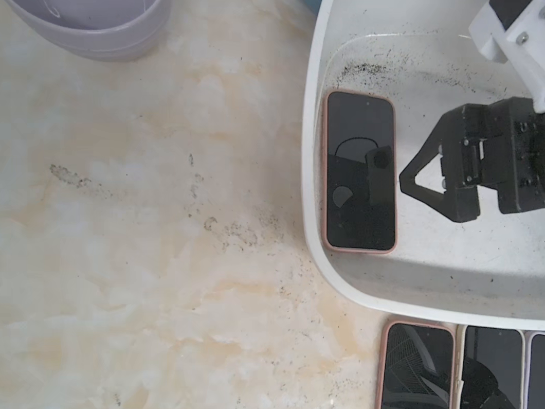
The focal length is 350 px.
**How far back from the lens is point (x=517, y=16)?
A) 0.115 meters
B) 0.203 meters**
B

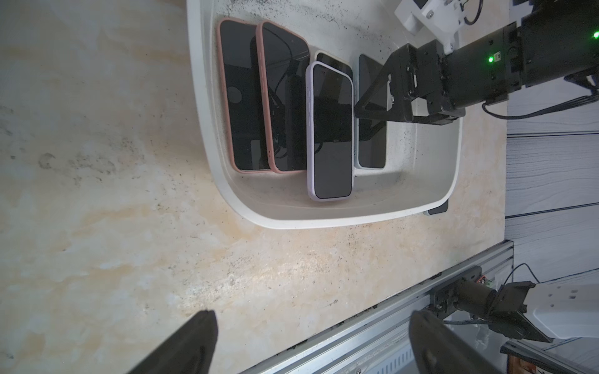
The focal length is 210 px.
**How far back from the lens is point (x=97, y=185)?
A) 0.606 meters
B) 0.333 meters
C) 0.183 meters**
C

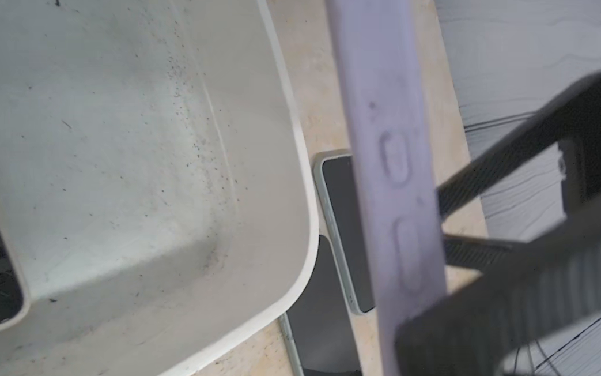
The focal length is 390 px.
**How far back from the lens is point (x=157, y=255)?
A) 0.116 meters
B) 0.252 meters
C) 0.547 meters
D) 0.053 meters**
B

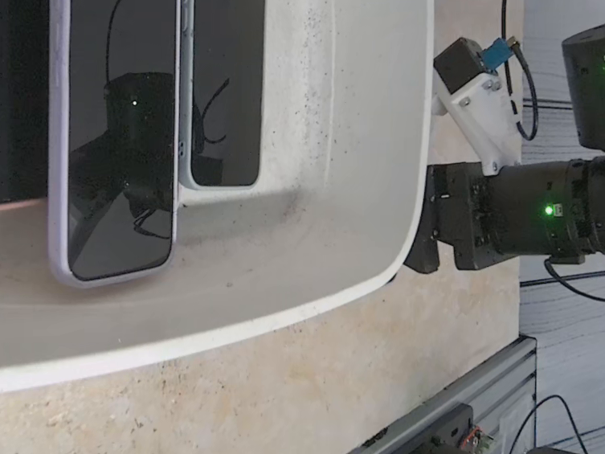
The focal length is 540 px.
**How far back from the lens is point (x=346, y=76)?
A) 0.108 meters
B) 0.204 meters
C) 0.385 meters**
C

